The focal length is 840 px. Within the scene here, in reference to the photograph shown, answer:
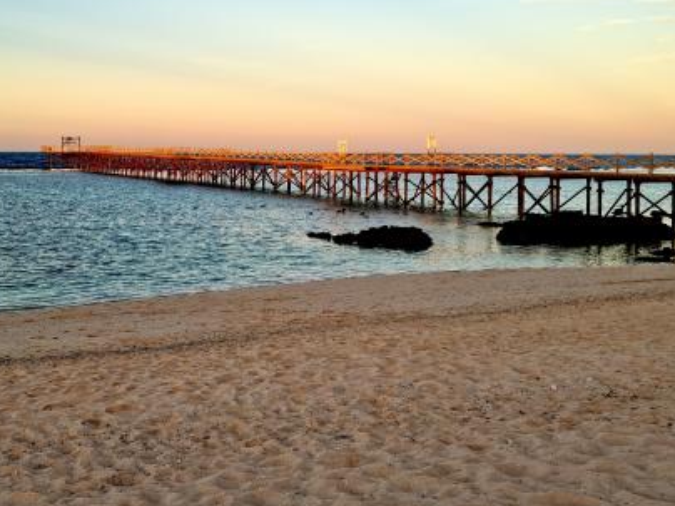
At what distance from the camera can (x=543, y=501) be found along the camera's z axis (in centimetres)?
630

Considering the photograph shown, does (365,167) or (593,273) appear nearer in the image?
(593,273)

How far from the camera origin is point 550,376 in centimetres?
1020

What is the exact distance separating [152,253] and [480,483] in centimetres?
2567

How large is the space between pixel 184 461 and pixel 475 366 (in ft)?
15.1

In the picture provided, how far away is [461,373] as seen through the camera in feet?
34.4

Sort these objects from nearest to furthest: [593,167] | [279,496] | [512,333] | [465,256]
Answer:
[279,496], [512,333], [465,256], [593,167]

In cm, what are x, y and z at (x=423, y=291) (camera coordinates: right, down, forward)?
(199, 87, 2018)

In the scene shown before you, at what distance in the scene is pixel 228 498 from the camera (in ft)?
21.3

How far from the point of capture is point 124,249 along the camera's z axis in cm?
3188

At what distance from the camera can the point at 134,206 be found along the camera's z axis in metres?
58.1

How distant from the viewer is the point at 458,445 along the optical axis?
7.68 metres

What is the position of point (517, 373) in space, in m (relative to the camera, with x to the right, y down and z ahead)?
(2.11, 1.41, 10.41)

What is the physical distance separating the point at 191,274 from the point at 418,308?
1066cm

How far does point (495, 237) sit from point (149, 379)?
102 ft

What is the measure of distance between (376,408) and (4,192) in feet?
245

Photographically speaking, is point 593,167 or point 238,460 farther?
point 593,167

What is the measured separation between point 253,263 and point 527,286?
11.1 m

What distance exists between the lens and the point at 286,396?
9.50 metres

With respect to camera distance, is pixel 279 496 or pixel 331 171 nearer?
pixel 279 496

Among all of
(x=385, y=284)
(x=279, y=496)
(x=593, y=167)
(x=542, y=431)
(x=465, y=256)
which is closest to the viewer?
(x=279, y=496)

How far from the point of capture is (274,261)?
29.6m

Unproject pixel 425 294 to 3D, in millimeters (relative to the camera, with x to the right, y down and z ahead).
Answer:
(1956, 915, 19487)
